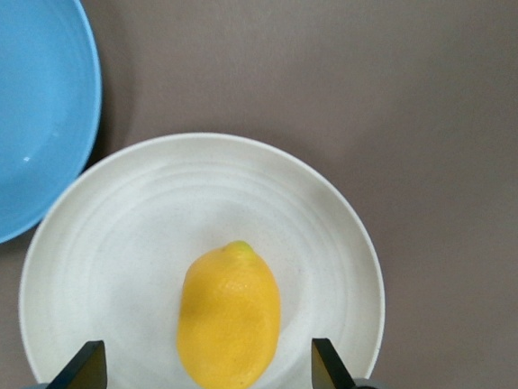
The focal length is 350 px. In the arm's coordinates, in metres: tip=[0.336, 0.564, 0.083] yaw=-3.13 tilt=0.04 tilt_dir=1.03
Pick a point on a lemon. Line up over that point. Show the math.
Lemon: at (228, 318)
Going straight down, the gripper lands at: (213, 318)
Offset right in the image ≈ 0.009 m
Offset up in the image ≈ 0.000 m
Image right, in the arm's axes = (cos(yaw), sin(yaw)) = (cos(-3.13), sin(-3.13)) = (-1.000, -0.012)
Image up, in the arm's axes = (-sin(yaw), cos(yaw)) = (0.012, -1.000)
Move = offset right × image right + offset up × image up = 0.009 × (-1.000, -0.012) + 0.000 × (0.012, -1.000) = (-0.009, 0.000) m
New position = tip + move = (0.336, 0.564) + (-0.009, 0.000) = (0.327, 0.564) m
Distance to move = √((-0.009)² + 0.000²) = 0.009 m
Lined up before moving (within 0.02 m)? 0.009 < 0.02, so yes
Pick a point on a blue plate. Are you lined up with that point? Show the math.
Blue plate: at (4, 118)
Going straight down, the gripper lands at: (213, 318)
Offset right in the image ≈ -0.135 m
Offset up in the image ≈ 0.116 m
Image right, in the arm's axes = (cos(yaw), sin(yaw)) = (cos(-3.13), sin(-3.13)) = (-1.000, -0.012)
Image up, in the arm's axes = (-sin(yaw), cos(yaw)) = (0.012, -1.000)
Move = offset right × image right + offset up × image up = -0.135 × (-1.000, -0.012) + 0.116 × (0.012, -1.000) = (0.136, -0.114) m
New position = tip + move = (0.336, 0.564) + (0.136, -0.114) = (0.472, 0.450) m
Distance to move = √(0.136² + (-0.114)²) = 0.177 m
Lined up (within 0.02 m)? 0.177 ≥ 0.02, so no
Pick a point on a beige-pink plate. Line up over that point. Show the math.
Beige-pink plate: at (122, 235)
Going straight down, the gripper lands at: (213, 318)
Offset right in the image ≈ -0.062 m
Offset up in the image ≈ 0.038 m
Image right, in the arm's axes = (cos(yaw), sin(yaw)) = (cos(-3.13), sin(-3.13)) = (-1.000, -0.012)
Image up, in the arm's axes = (-sin(yaw), cos(yaw)) = (0.012, -1.000)
Move = offset right × image right + offset up × image up = -0.062 × (-1.000, -0.012) + 0.038 × (0.012, -1.000) = (0.062, -0.037) m
New position = tip + move = (0.336, 0.564) + (0.062, -0.037) = (0.398, 0.527) m
Distance to move = √(0.062² + (-0.037)²) = 0.072 m
Lined up before moving (within 0.02 m)? 0.072 ≥ 0.02, so no
